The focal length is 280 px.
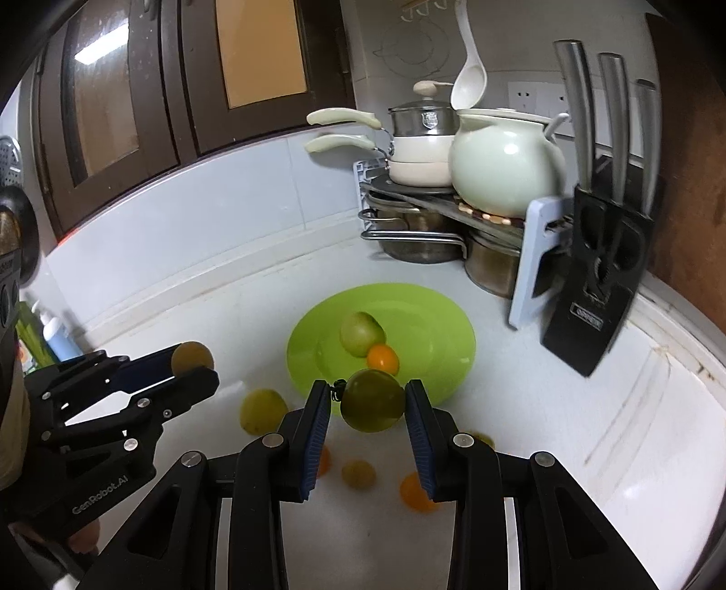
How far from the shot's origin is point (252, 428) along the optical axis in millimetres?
228

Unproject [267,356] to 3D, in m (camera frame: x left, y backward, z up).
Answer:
(0.130, -0.346, -0.059)

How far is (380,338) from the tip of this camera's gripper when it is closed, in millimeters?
173

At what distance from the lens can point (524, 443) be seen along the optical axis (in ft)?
0.69

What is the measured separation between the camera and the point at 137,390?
4.72 inches

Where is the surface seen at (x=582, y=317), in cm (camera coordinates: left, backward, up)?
(-23.3, -23.7, -0.6)

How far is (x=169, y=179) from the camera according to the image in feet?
1.23

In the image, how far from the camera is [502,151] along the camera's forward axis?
0.765 feet

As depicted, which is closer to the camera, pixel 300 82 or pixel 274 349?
pixel 274 349

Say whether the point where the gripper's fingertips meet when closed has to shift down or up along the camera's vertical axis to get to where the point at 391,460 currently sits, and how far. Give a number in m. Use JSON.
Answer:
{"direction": "down", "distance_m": 0.096}

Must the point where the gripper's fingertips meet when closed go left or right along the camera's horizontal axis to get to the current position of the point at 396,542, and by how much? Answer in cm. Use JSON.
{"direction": "right", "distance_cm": 2.2}

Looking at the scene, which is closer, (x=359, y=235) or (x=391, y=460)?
(x=391, y=460)

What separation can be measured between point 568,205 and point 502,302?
0.17 meters

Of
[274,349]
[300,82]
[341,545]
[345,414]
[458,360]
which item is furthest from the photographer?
[300,82]

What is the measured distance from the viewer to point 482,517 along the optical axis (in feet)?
0.15

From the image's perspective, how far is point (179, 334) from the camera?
41.0 centimetres

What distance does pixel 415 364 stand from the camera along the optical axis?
0.30 meters

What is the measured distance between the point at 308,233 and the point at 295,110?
278mm

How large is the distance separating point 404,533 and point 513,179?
13.67 inches

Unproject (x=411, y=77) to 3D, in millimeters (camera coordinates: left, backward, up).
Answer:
(-87, -402, 459)

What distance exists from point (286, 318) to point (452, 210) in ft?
0.92

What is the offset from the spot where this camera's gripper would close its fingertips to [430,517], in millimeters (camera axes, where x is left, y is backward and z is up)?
(-50, -47, -129)

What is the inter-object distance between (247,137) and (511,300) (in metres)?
0.58

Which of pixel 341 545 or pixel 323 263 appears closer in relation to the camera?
pixel 341 545

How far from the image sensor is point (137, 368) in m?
0.12

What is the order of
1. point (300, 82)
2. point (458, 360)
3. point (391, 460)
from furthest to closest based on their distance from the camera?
1. point (300, 82)
2. point (458, 360)
3. point (391, 460)

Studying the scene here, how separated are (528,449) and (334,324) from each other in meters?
0.28
